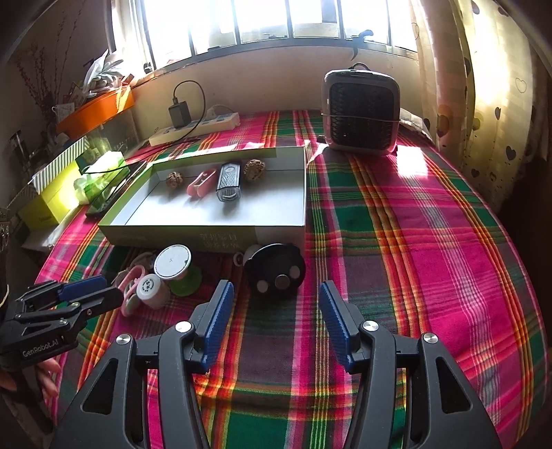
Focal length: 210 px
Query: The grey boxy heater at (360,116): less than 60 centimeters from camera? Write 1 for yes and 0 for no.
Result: 1
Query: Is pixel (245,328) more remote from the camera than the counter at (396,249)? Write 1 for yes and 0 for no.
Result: 0
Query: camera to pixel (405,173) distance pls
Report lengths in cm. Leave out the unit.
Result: 26.1
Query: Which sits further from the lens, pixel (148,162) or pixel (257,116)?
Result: pixel (257,116)
